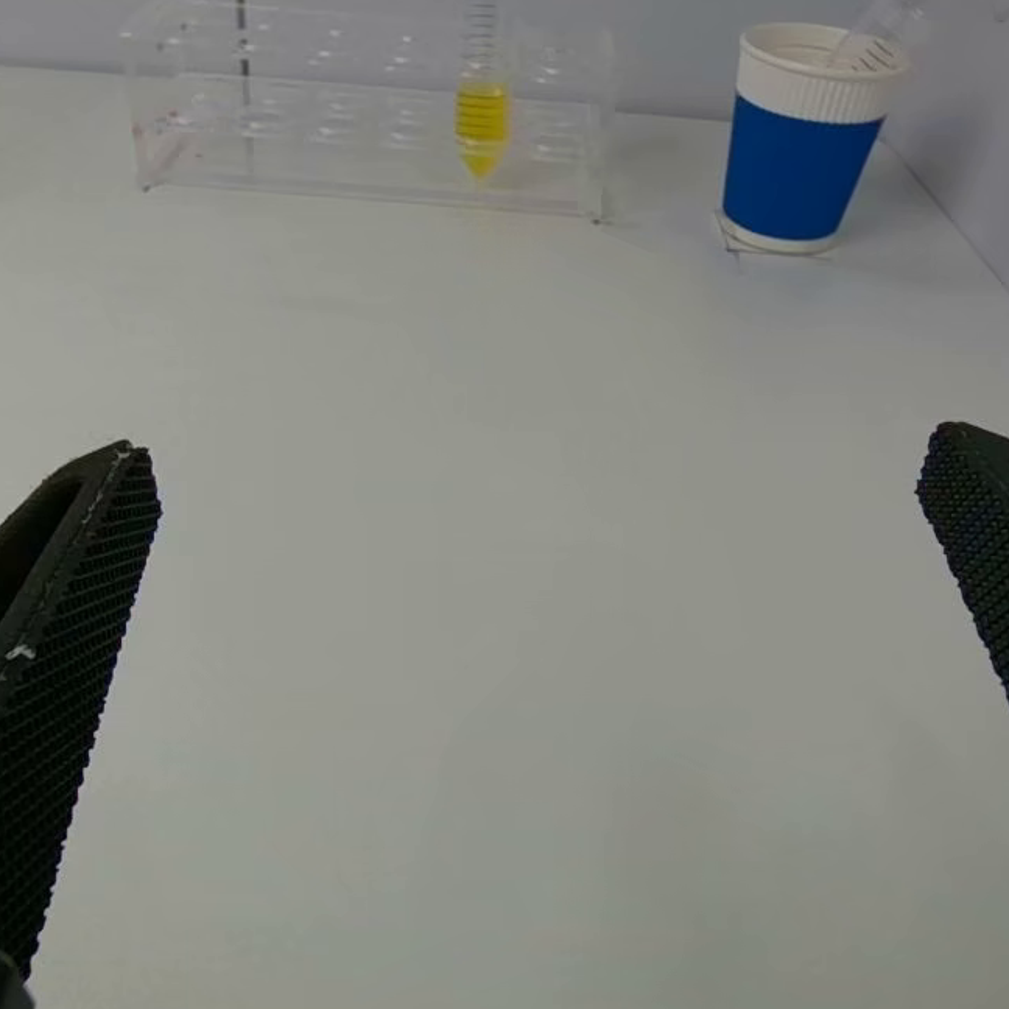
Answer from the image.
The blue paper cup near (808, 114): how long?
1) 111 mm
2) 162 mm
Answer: 1
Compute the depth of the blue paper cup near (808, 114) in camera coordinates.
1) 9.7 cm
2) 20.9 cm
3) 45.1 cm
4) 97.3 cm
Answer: 3
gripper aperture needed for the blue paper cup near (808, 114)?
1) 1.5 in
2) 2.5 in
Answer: 2
